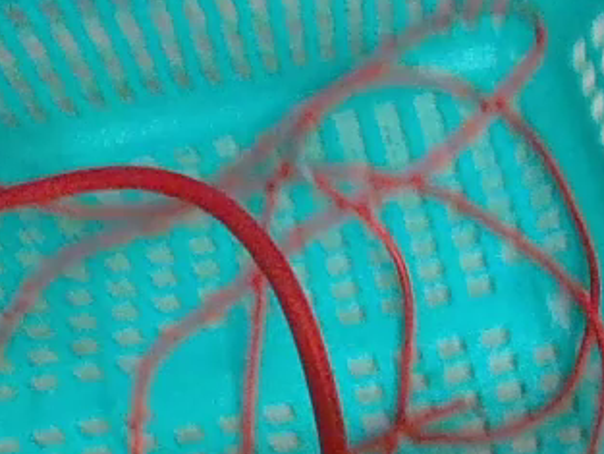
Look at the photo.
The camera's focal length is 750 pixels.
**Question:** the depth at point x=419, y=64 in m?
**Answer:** 0.278

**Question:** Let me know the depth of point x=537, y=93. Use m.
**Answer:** 0.273

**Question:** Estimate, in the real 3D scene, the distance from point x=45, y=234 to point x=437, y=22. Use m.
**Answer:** 0.158

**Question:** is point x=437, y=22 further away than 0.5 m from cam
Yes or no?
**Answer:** no

